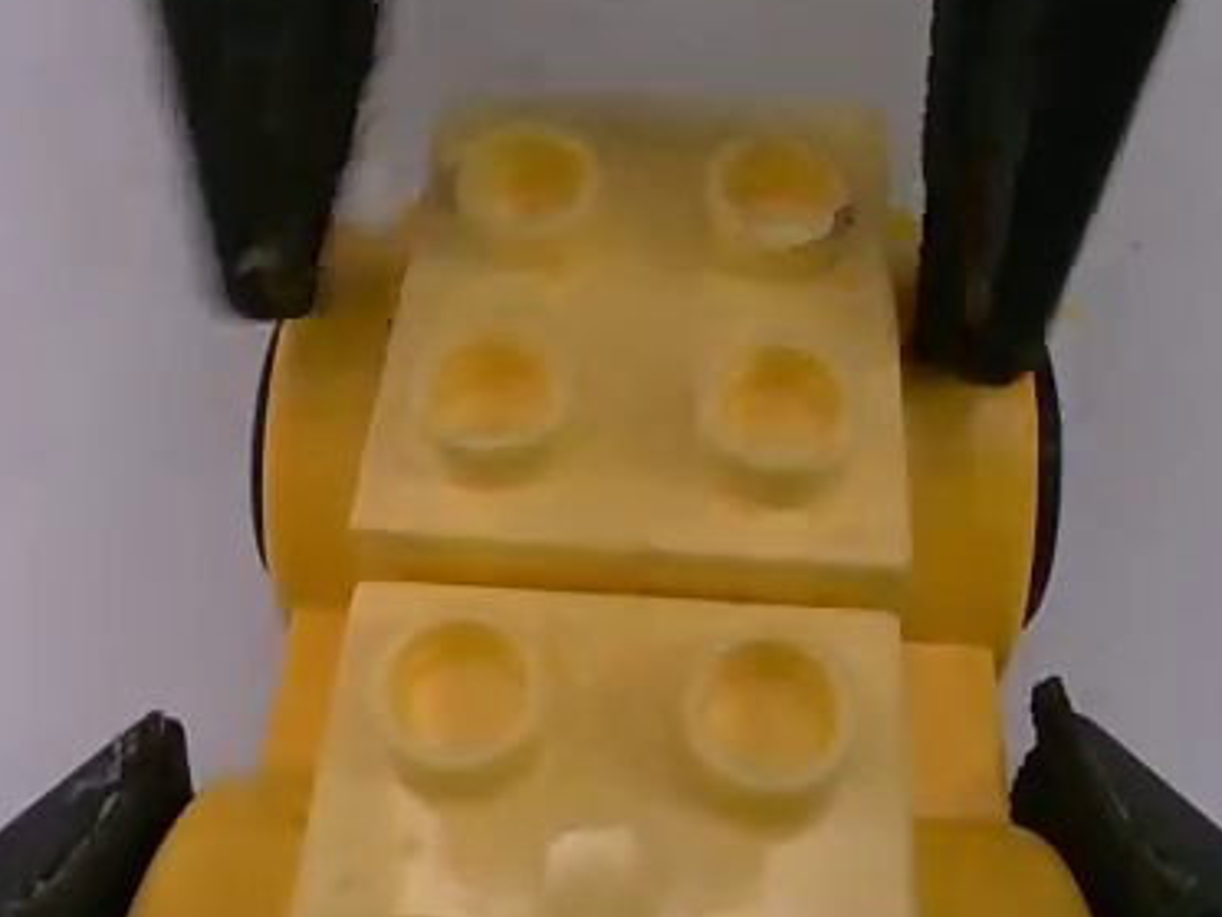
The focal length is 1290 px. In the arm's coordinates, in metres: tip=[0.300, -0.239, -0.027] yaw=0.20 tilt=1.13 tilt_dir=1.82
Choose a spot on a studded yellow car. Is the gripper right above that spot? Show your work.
Studded yellow car: pixel (629, 392)
Going straight down, the gripper lands at: (579, 796)
Offset right in the picture ≈ 0.007 m
Offset up in the picture ≈ 0.017 m
Picture right, in the arm's axes = (cos(yaw), sin(yaw)) = (cos(0.20), sin(0.20)) = (0.980, 0.199)
Picture up, in the arm's axes = (-sin(yaw), cos(yaw)) = (-0.199, 0.980)
Move = offset right × picture right + offset up × picture up = 0.007 × (0.980, 0.199) + 0.017 × (-0.199, 0.980) = (0.003, 0.018) m
Goal = tip + move = (0.300, -0.239) + (0.003, 0.018) = (0.303, -0.221) m
Distance to move = √(0.003² + 0.018²) = 0.018 m
Lined up (within 0.02 m)? 0.018 < 0.02, so yes
